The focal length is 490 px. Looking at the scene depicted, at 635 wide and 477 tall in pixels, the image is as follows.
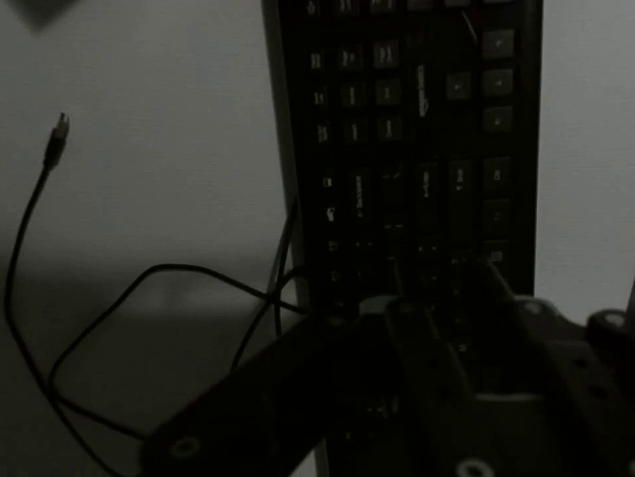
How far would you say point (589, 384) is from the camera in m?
0.088

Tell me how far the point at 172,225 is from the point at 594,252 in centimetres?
27.4

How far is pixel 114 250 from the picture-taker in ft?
1.174

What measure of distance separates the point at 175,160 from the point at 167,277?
0.280ft

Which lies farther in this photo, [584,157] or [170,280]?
[170,280]

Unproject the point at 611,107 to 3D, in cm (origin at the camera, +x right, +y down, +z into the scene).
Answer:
(16.3, -7.2, 26.0)

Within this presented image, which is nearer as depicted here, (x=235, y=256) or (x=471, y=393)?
(x=471, y=393)

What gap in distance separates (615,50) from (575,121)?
4.0cm

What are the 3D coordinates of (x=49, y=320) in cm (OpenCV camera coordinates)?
(-20.7, 6.4, 39.0)

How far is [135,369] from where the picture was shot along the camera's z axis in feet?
1.267

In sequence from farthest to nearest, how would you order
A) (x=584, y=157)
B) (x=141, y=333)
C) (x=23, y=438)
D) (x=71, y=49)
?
(x=23, y=438), (x=141, y=333), (x=71, y=49), (x=584, y=157)

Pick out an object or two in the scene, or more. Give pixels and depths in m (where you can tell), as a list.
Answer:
- cable [172, 267]
- table [172, 165]: 0.328 m
- keyboard [411, 148]: 0.271 m

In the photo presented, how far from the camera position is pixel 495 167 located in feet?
0.874

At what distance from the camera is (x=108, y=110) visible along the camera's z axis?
1.071 feet

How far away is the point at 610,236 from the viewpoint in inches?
11.01

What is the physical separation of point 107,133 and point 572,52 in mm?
289

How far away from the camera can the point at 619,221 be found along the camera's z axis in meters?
0.276

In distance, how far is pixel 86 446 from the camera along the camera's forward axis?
1.380 feet
